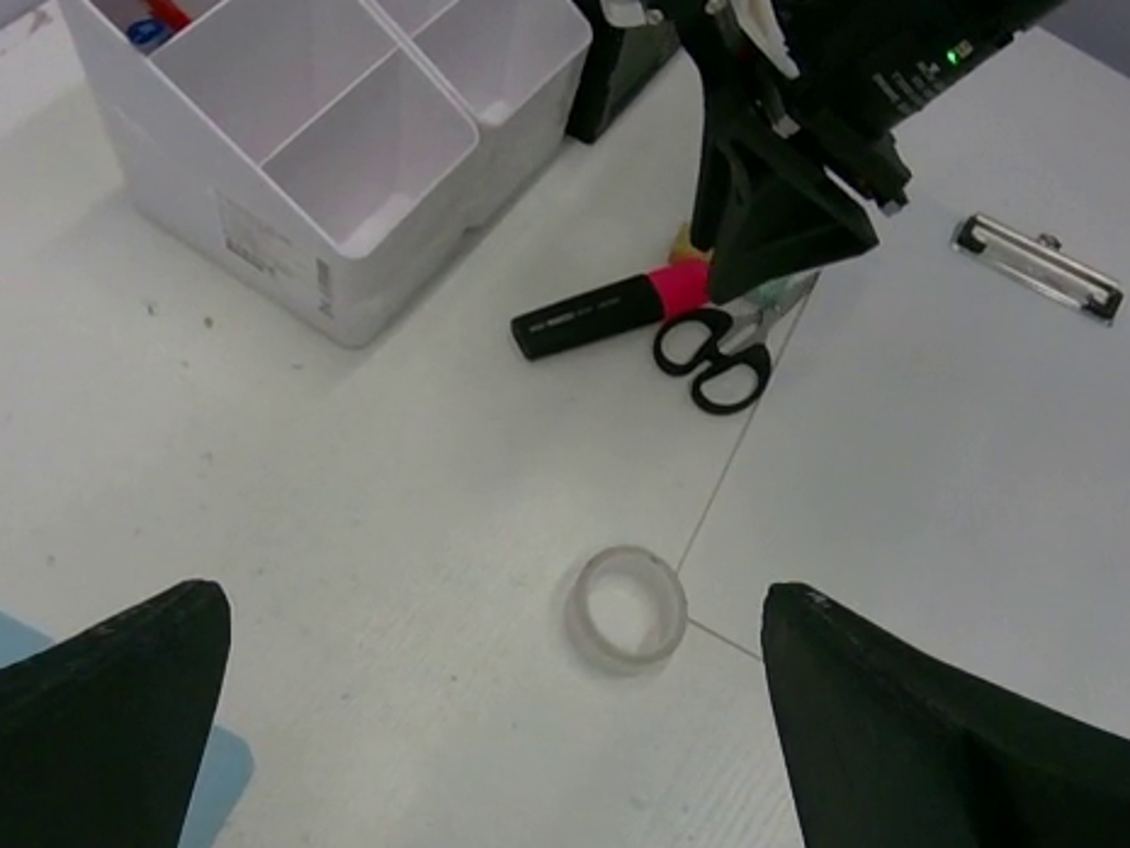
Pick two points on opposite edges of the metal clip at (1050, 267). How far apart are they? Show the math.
Actual size ≈ 9.7 cm
Opposite edges: (964, 224), (1122, 303)
Size in pixels = √((1122 − 964)² + (303 − 224)²) = 177 px
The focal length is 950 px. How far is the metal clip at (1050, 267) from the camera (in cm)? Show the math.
Depth = focal length × actual size / size in pixels = 950 × 9.7 / 177 = 52.1 cm
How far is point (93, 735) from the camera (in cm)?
10.6
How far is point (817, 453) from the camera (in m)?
0.460
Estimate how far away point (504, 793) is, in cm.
37.1
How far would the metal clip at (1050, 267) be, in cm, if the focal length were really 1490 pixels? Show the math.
Depth = focal length × actual size / size in pixels = 1490 × 9.7 / 177 = 81.7 cm
